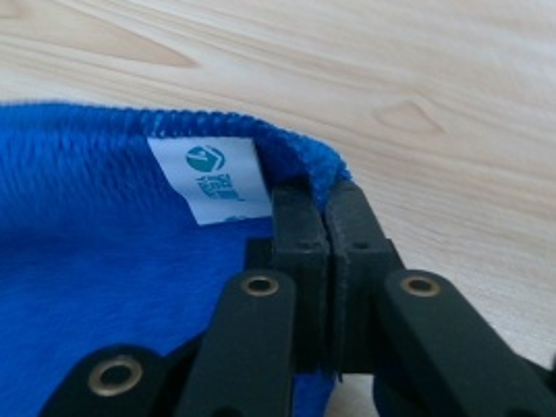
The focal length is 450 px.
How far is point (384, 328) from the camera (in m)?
0.068
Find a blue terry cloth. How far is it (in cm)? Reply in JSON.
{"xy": [28, 254], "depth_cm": 11.2}
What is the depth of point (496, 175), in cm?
13.4
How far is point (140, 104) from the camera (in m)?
0.150
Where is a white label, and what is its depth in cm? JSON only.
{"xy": [210, 167], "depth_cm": 10.8}
